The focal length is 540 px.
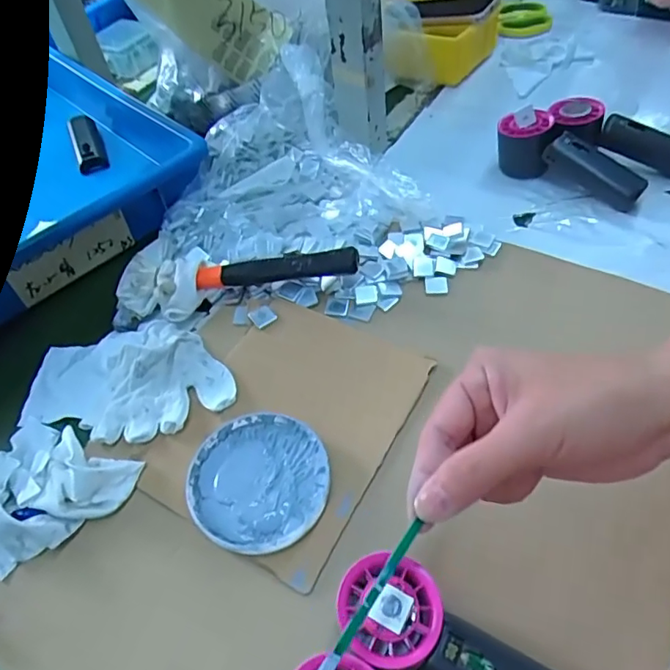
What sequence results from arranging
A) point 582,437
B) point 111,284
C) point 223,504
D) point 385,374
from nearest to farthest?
point 582,437 → point 223,504 → point 385,374 → point 111,284

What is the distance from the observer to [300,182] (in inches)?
25.26

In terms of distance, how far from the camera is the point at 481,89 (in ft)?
2.368

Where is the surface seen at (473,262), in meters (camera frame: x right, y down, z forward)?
(0.133, -0.069, 0.519)

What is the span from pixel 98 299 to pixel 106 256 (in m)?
0.054

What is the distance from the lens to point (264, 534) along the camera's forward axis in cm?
37.0

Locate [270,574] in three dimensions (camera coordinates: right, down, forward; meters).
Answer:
(-0.043, 0.160, 0.359)

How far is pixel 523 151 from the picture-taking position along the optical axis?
0.569 meters

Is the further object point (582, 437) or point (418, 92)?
point (418, 92)

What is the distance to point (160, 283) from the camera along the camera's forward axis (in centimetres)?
50.2

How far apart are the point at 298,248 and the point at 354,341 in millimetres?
135

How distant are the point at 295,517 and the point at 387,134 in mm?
490

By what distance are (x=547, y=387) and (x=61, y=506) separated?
0.337 m

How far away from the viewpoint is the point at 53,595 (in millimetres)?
359

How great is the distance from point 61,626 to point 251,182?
17.83 inches

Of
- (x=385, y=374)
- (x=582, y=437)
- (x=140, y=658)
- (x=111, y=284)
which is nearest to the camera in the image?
(x=582, y=437)

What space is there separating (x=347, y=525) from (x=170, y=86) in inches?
23.95

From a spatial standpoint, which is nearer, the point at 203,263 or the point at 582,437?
the point at 582,437

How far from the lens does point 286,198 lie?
1.983 feet

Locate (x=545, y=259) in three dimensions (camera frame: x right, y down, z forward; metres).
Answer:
(0.203, -0.073, 0.520)

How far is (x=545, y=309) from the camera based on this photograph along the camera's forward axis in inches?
19.45

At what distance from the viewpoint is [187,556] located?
36.7cm

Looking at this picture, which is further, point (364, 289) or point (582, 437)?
point (364, 289)
